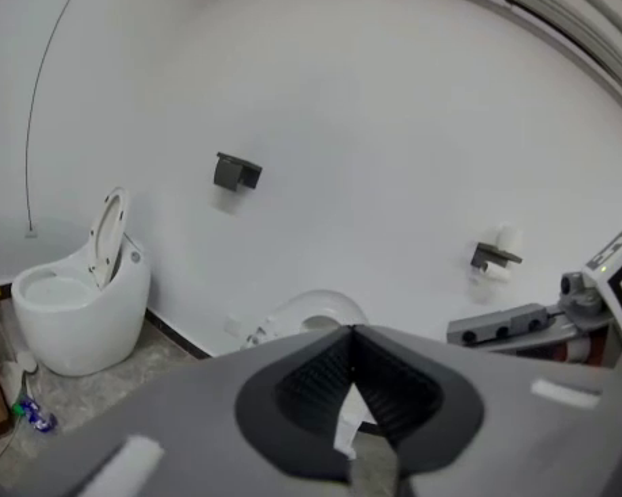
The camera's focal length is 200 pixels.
which is nearer, the raised seat at x=311, y=316 or point x=457, y=364
Tell me briefly. Answer: The closer one is point x=457, y=364.
which is nearer, point x=457, y=257 or point x=210, y=217
Tell me briefly. Answer: The closer one is point x=457, y=257.
which is nearer, point x=194, y=111 or point x=521, y=293
Tell me briefly. Answer: The closer one is point x=521, y=293.
distance camera point x=335, y=100
Tell me briefly. Answer: Somewhere near 72 centimeters.
